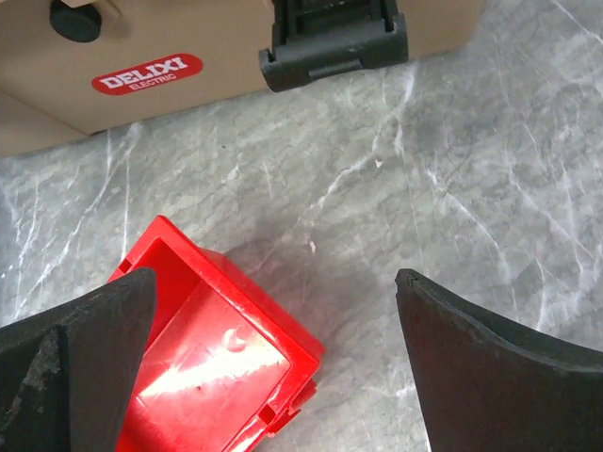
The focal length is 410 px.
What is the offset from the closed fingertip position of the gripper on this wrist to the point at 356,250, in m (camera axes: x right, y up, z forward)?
(0.047, 0.001, 0.123)

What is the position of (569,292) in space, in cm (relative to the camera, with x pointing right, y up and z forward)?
(15.3, -3.8, 23.6)

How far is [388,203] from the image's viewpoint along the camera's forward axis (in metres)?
0.273

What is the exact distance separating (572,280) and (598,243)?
0.026 meters

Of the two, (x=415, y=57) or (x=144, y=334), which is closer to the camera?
(x=144, y=334)

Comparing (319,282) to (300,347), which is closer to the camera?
(300,347)

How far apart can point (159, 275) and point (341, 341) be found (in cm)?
12.2

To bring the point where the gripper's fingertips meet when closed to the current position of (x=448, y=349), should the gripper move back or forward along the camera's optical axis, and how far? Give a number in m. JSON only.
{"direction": "back", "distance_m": 0.049}

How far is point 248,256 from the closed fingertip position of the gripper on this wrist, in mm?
146

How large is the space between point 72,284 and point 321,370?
216 millimetres

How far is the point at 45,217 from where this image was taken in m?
0.349

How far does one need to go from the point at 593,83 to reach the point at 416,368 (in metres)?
0.233

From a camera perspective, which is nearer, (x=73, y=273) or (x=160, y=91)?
(x=160, y=91)

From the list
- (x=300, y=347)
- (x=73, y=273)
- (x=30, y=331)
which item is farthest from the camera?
(x=73, y=273)

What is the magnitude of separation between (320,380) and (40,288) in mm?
248

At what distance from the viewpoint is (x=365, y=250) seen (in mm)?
271

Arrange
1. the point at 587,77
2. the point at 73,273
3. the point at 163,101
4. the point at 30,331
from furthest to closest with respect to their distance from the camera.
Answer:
the point at 73,273
the point at 163,101
the point at 587,77
the point at 30,331

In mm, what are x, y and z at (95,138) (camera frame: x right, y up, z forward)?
(-180, 76, 350)

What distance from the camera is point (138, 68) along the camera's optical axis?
25.3cm

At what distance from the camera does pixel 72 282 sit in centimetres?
32.9

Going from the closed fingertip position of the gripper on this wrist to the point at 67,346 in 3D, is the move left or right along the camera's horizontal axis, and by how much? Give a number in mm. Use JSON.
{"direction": "left", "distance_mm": 41}

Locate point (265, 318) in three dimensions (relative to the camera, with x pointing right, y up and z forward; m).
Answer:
(-0.018, -0.046, 0.202)

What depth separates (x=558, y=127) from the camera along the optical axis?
25.4cm

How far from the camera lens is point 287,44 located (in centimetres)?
13.9

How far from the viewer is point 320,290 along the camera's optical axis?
0.898 feet

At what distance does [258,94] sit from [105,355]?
24.9 cm

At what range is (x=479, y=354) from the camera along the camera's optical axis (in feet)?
0.275
